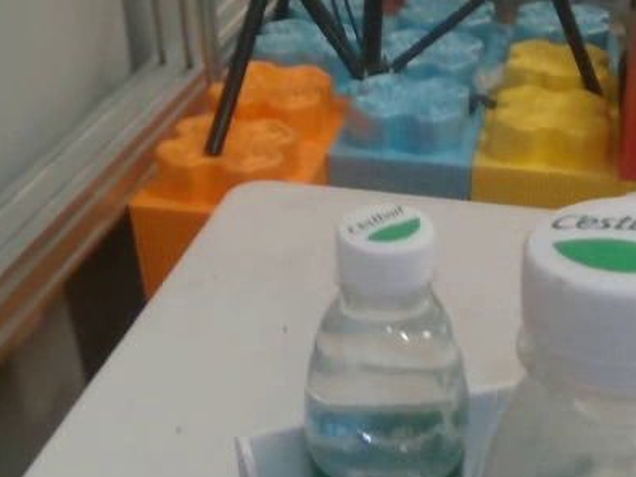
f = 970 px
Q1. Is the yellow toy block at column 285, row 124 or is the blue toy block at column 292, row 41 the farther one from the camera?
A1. The blue toy block.

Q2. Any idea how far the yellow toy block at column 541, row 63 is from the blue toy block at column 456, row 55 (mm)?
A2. Approx. 103 mm.

